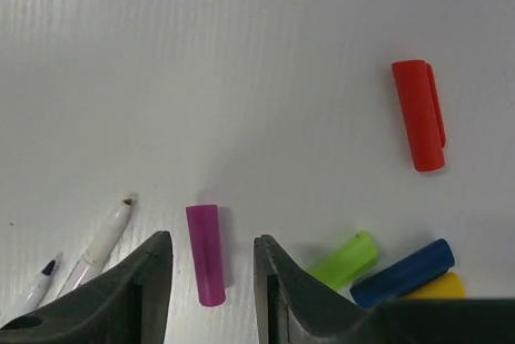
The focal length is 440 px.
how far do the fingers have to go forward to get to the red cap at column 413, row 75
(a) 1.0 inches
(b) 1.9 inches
b
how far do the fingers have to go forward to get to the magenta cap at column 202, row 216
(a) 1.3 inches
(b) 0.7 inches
b
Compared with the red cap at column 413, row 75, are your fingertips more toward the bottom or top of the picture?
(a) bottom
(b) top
a
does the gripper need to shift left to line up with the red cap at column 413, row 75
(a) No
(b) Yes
a
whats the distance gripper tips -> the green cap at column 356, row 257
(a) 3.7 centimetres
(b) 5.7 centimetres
b
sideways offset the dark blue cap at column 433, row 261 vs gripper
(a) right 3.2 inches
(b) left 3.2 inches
a
